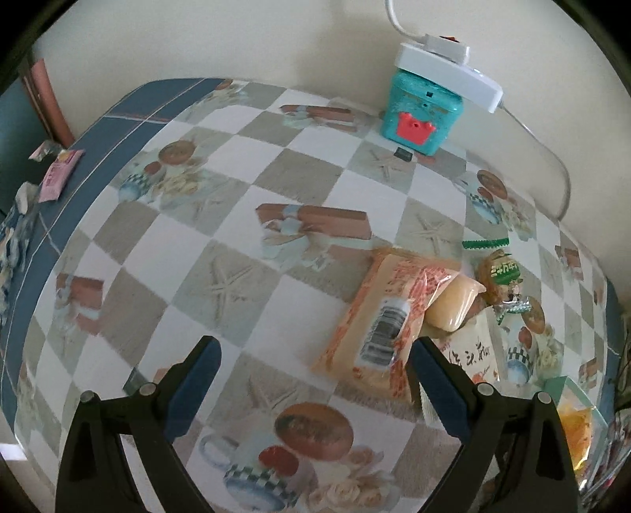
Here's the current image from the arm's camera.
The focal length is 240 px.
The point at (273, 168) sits 8.4 inches from the camera.
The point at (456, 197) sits 8.8 inches from the camera.
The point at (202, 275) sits 6.6 inches from the camera.
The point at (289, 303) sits 6.5 inches from the camera.
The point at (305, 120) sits 9.9 inches from the camera.
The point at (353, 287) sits 6.9 inches from the camera.
